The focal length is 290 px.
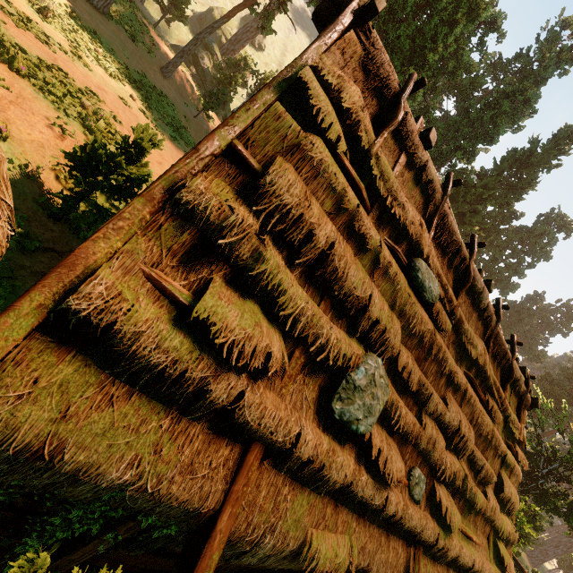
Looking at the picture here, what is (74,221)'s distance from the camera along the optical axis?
26.8 ft

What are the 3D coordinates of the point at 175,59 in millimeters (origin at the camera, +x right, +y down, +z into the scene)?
(-8684, -17824, 22500)

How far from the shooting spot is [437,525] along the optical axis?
15.7ft

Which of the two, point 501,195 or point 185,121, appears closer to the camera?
point 185,121

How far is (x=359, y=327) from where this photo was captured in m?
3.94

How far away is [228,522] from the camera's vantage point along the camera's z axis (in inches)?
92.4

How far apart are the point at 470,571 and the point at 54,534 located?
7.39 m

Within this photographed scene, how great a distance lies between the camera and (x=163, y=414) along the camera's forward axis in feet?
7.23

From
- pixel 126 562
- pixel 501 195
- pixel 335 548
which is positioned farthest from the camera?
pixel 501 195

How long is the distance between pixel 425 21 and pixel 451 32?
2260 millimetres

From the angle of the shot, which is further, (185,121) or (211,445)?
(185,121)

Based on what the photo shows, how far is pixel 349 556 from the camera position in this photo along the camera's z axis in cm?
332

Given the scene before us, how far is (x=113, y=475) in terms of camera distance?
1955mm

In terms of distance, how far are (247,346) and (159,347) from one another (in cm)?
69

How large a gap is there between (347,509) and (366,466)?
55 centimetres

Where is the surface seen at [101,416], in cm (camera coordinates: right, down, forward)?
(-125, 88, 193)

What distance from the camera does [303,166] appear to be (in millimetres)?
3197

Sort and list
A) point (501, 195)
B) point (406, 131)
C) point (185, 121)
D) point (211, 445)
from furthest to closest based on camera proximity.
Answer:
point (501, 195) → point (185, 121) → point (406, 131) → point (211, 445)

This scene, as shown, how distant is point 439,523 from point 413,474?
1357mm

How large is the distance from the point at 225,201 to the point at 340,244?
1.48m

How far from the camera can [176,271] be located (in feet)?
7.67

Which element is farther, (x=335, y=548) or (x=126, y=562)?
(x=126, y=562)

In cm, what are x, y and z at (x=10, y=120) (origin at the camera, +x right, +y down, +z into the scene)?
(-705, -424, 731)
